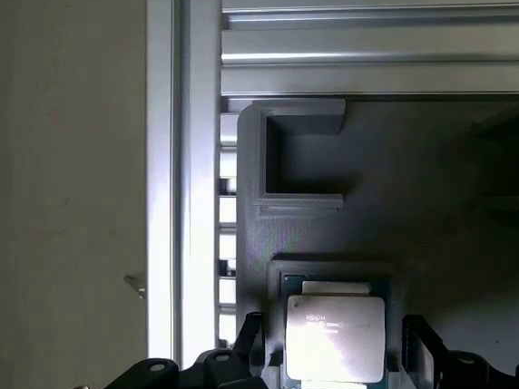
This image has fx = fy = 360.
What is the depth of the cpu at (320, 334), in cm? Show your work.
Real size ≈ 4.2 cm
Endpoints: (284, 333), (387, 336)
Size in the image = sqrt((387 - 284)^2 + (336 - 333)^2) = 103 px
Depth = focal length * real size / size in the image = 360 * 4.2 / 103 = 14.7 cm
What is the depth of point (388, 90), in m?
0.16
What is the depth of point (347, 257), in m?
0.16
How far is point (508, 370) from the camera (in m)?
0.16
